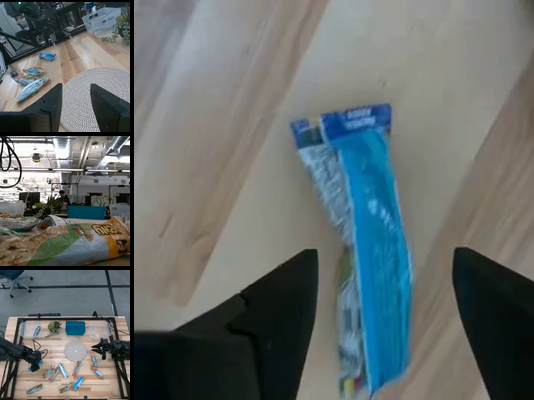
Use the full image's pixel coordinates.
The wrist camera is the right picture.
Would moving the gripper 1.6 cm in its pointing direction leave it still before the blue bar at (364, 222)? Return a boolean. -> true
